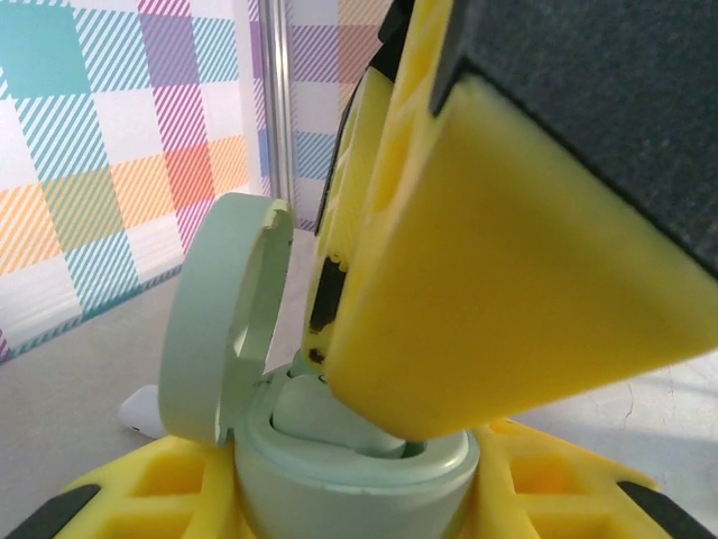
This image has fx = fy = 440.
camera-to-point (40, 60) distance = 47cm
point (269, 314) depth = 10cm
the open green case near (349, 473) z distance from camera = 5cm
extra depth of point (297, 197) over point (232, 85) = 17cm
